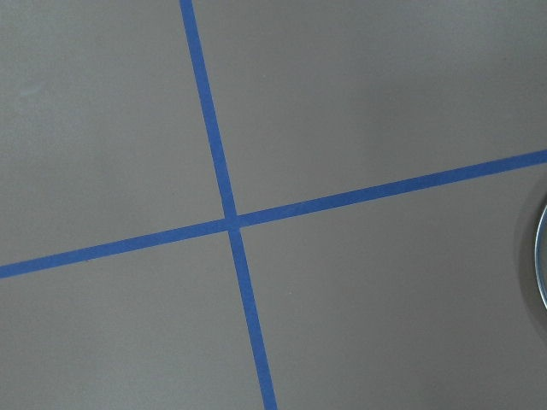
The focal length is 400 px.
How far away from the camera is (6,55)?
1.088ft

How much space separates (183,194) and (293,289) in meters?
0.12

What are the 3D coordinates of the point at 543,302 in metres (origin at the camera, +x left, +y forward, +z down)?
(-0.211, 0.309, 0.075)

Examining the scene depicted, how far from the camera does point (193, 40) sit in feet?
1.06

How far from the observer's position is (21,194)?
1.082 ft

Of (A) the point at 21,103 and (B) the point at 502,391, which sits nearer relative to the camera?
(B) the point at 502,391

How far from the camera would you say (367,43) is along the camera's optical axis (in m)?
0.32

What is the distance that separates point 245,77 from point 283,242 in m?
0.14

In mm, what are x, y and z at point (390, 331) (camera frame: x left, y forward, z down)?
(-92, 315, 99)

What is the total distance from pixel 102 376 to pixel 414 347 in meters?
0.25

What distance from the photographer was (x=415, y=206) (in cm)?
31.5

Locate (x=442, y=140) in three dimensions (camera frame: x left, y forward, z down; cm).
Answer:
(-13.4, 31.4, -5.3)

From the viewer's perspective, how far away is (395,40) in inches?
12.47

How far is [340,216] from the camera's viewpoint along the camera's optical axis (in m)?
0.32

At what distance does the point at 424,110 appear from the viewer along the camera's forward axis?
315mm

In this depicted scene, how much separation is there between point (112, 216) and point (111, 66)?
0.12 meters

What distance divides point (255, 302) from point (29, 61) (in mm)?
276

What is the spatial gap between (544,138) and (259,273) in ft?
0.82

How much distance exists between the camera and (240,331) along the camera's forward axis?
0.32 m
